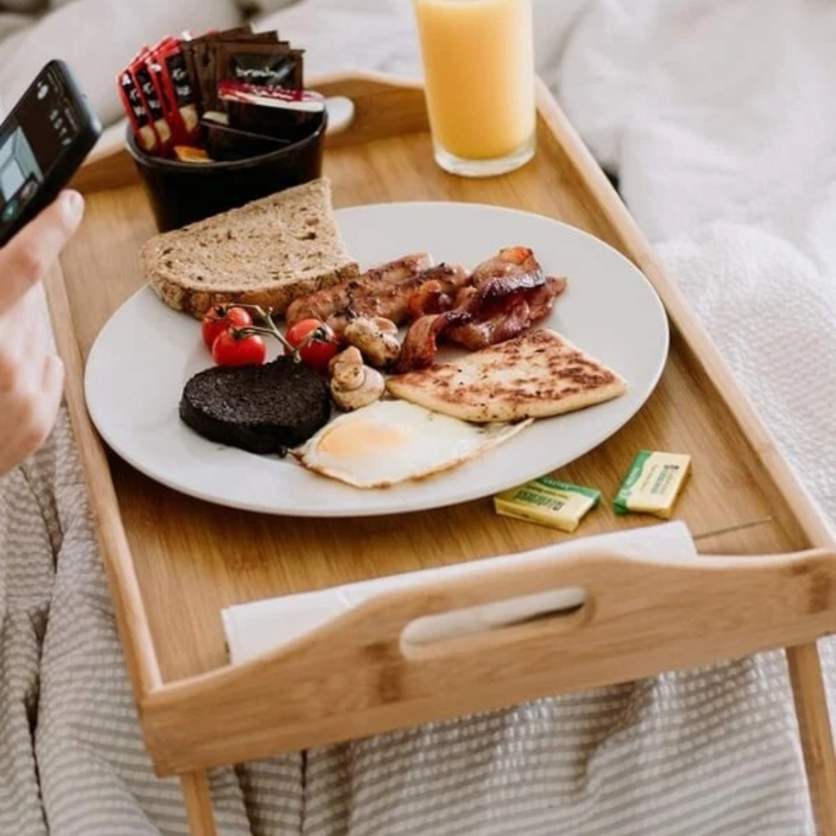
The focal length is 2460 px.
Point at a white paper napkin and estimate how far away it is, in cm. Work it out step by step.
Position in the image: (338, 601)
Opposite edges: (227, 634), (692, 544)
Size in the image = √((692 - 227)² + (634 - 544)²) = 474 px
Real size ≈ 20.0 cm
Distance from the camera = focal length × real size / size in the image = 2460 × 20.0 / 474 = 103.8 cm
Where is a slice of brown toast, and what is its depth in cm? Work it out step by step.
Position in the image: (251, 254)
Opposite edges: (145, 277), (339, 234)
Size in the image = √((339 - 145)² + (277 - 234)²) = 199 px
Real size ≈ 10.4 cm
Distance from the camera = focal length × real size / size in the image = 2460 × 10.4 / 199 = 128.6 cm
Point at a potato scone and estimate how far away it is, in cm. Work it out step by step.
Position in the image: (512, 380)
Opposite edges: (388, 389), (617, 374)
Size in the image = √((617 - 388)² + (389 - 374)²) = 229 px
Real size ≈ 10.7 cm
Distance from the camera = focal length × real size / size in the image = 2460 × 10.7 / 229 = 114.9 cm
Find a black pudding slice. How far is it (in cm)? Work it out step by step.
Position in the image: (256, 405)
Opposite edges: (180, 406), (330, 403)
Size in the image = √((330 - 180)² + (406 - 403)²) = 150 px
Real size ≈ 7.0 cm
Distance from the camera = focal length × real size / size in the image = 2460 × 7.0 / 150 = 114.8 cm
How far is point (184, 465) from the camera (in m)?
1.121
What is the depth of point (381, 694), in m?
1.024
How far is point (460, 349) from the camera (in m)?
1.204
